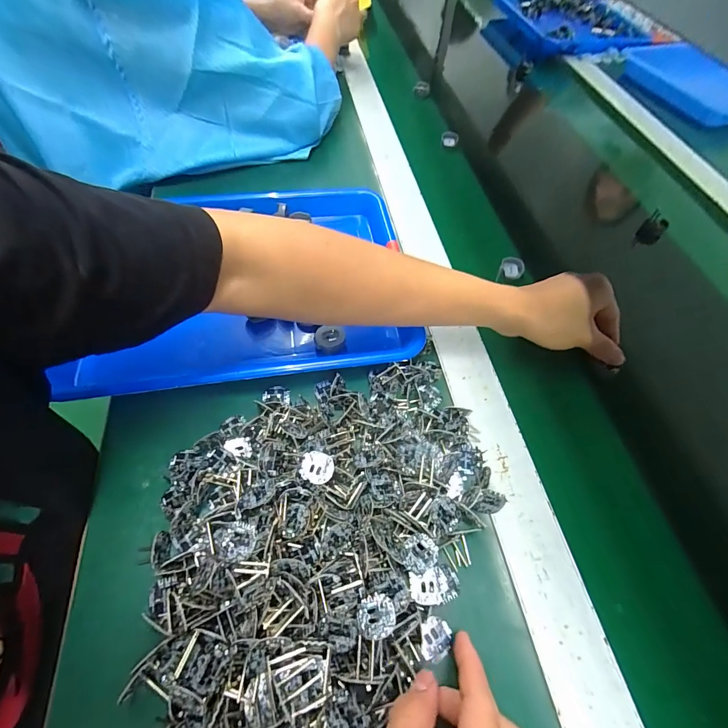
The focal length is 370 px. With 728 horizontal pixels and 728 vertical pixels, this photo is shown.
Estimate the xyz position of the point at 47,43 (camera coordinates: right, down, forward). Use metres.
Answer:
(-0.358, -0.363, 0.424)

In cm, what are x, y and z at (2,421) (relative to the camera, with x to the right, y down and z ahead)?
(-19.3, 3.1, 20.0)

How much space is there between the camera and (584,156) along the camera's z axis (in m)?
1.133

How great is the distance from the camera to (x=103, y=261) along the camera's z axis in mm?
190

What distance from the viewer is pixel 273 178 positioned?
54.1 centimetres

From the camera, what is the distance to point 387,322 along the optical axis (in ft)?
1.052

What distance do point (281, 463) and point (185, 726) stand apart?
15.0cm

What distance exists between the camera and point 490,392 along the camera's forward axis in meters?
0.349

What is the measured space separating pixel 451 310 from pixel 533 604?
0.726ft

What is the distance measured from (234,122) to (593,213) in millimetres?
1240

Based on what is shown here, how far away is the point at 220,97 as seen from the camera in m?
0.474

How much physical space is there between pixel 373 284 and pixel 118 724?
32.0 centimetres

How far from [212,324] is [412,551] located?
273 mm

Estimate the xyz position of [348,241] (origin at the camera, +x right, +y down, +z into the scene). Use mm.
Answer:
(-12, -92, 280)

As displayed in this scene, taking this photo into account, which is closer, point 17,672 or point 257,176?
point 17,672

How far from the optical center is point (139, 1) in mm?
393

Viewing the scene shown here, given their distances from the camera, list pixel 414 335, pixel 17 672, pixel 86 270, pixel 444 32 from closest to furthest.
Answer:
pixel 86 270
pixel 17 672
pixel 414 335
pixel 444 32

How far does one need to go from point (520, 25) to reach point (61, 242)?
3.610 feet

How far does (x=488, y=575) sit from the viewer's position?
268 mm

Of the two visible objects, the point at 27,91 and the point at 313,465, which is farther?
the point at 27,91

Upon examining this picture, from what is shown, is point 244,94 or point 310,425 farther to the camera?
point 244,94

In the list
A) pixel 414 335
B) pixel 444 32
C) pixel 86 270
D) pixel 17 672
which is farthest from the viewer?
pixel 444 32

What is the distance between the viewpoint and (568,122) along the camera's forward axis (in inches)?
41.62
